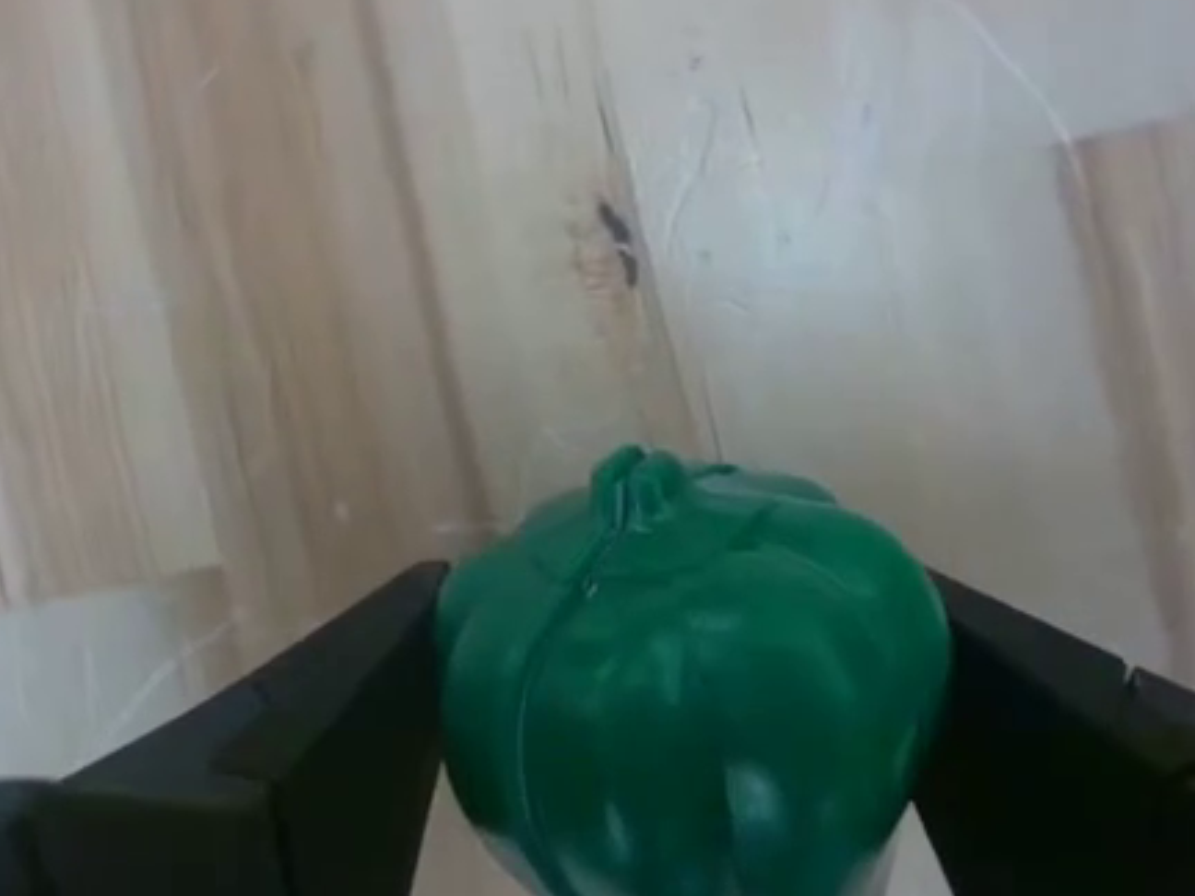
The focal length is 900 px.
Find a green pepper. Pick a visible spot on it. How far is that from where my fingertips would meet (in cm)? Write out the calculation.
Where the fingertips would meet: pixel (659, 590), depth ~ 10.9 cm
Green pepper: pixel (695, 642), depth ~ 7.1 cm
Ahead = object depth - fingertip depth = 7.1 - 10.9 = -3.8 cm
Right of the fingertips ~ -0.1 cm
Down from the fingertips ~ -0.2 cm
Total distance = sqrt(ahead**2 + right**2 + down**2) = sqrt((-3.8)**2 + (-0.1)**2 + (-0.2)**2) = 3.8 cm
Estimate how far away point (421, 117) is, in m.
0.11
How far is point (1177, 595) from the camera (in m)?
0.10
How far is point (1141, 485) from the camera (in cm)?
10.5
